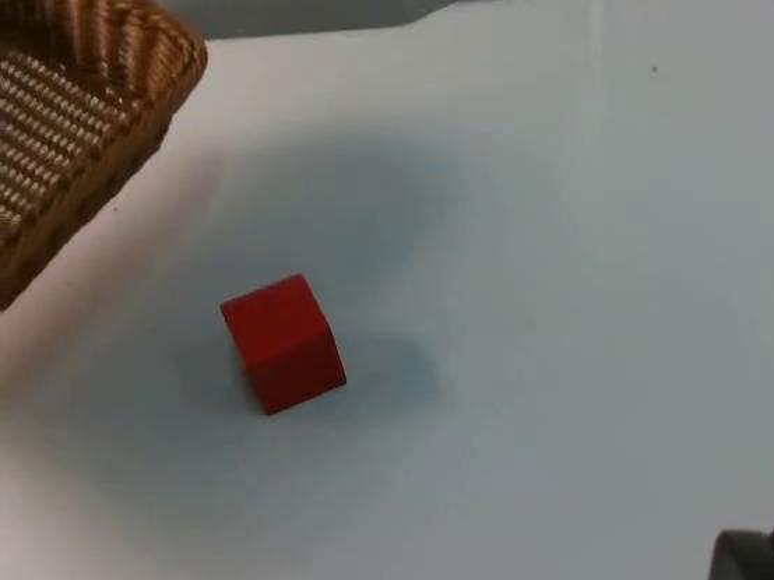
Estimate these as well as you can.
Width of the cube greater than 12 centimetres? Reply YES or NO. NO.
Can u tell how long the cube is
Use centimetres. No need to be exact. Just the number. 7
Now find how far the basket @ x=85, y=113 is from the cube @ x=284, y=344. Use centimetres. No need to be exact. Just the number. 20
